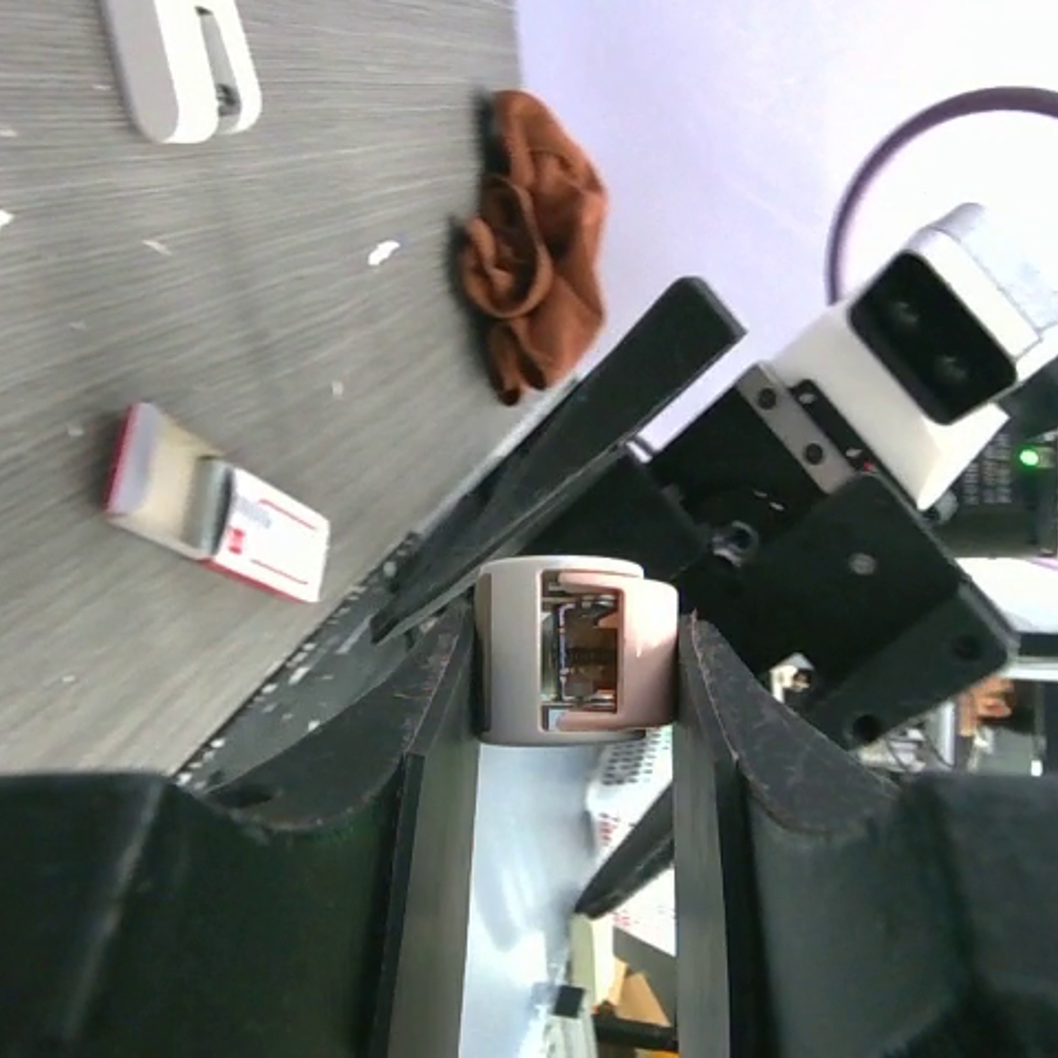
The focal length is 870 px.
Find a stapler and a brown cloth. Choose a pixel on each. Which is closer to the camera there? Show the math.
Stapler: pixel (181, 49), depth: about 27.8 cm
Brown cloth: pixel (534, 232), depth: about 57.5 cm
Comparison: 27.8 < 57.5
Closer: stapler
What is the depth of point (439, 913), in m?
0.10
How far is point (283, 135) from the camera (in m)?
0.37
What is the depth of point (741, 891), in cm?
7.3
